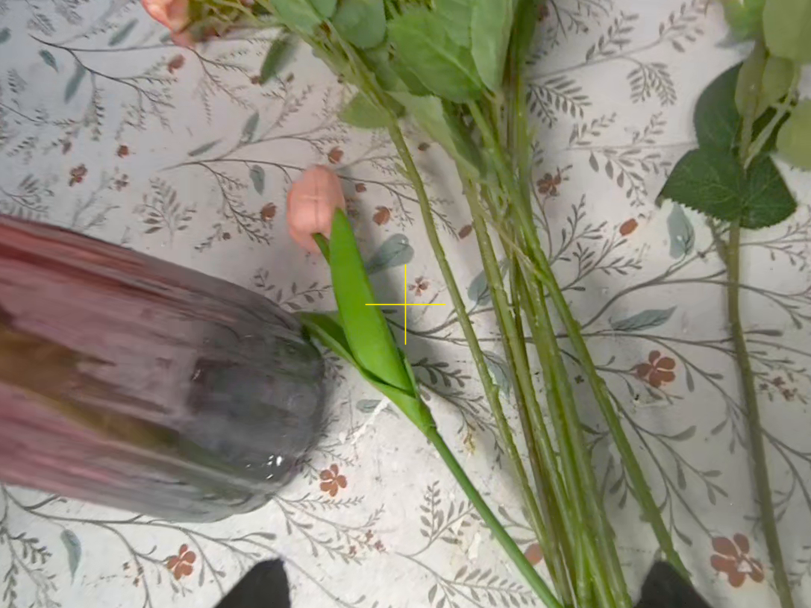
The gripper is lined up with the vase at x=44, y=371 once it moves 4.5 inches left and 0.4 inches up.
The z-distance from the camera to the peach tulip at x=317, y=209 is 10.4 inches.
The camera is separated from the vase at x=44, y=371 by 5.4 inches.
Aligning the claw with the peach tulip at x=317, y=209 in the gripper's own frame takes 2.9 inches left and 0.4 inches up.
